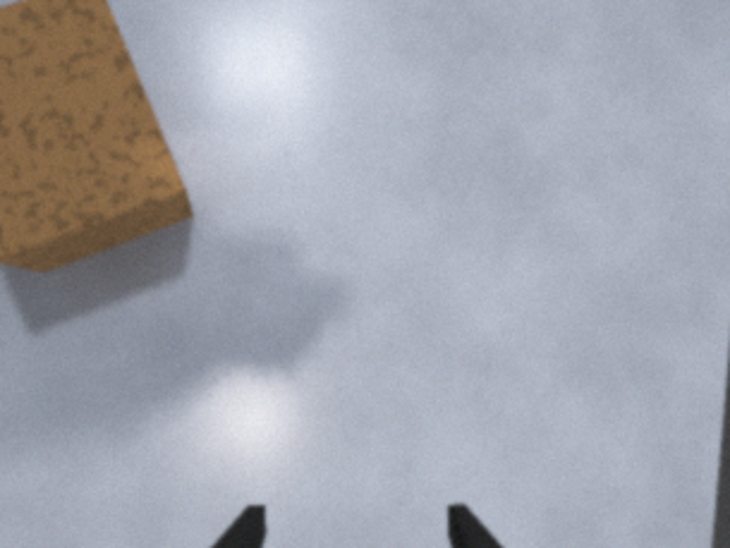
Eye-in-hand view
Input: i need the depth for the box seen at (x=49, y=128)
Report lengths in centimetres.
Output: 22.0
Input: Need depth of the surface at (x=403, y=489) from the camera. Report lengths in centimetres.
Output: 30.0
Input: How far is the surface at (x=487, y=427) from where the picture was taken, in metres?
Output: 0.309
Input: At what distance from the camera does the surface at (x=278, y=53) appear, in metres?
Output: 0.300
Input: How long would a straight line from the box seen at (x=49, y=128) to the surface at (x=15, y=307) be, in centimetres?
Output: 8.8
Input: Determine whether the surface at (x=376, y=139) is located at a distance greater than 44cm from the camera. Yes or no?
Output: No.
